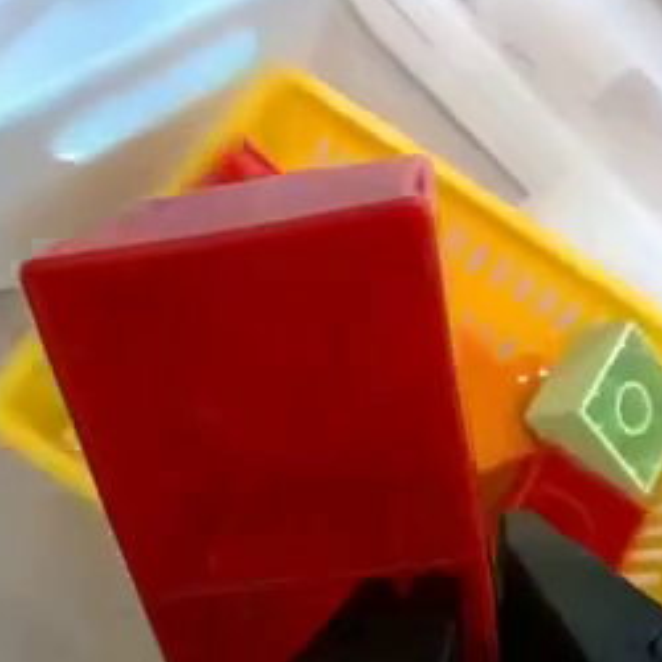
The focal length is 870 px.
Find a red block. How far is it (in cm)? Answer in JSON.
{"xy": [244, 316], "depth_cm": 7.1}
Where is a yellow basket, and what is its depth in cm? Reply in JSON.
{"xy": [528, 289], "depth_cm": 23.1}
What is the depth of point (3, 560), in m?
0.217
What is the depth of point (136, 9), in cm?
26.7
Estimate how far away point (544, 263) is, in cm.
22.7
